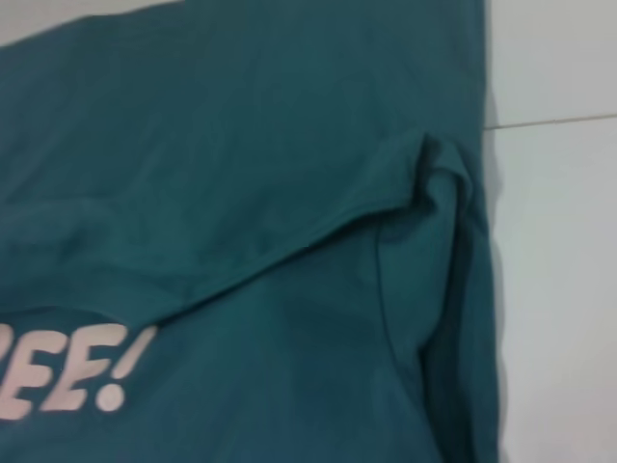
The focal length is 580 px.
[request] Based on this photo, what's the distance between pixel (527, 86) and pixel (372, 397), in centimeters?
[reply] 20.0 centimeters
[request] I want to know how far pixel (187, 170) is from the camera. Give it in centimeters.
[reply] 39.6 centimeters
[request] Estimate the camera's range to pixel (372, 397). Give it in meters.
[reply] 0.260 meters
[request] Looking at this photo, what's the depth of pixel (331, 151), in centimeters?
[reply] 35.9 centimeters
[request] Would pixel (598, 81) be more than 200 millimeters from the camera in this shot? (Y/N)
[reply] Y
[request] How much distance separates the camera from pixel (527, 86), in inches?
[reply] 13.3 inches
